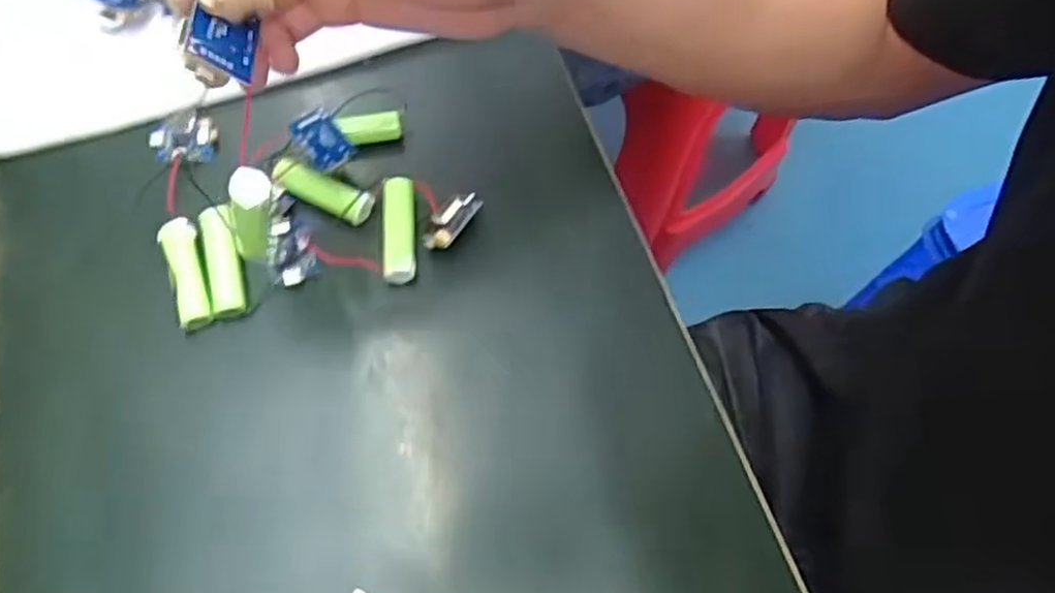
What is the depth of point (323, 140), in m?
0.356
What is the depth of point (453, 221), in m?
0.347
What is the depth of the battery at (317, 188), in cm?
37.1
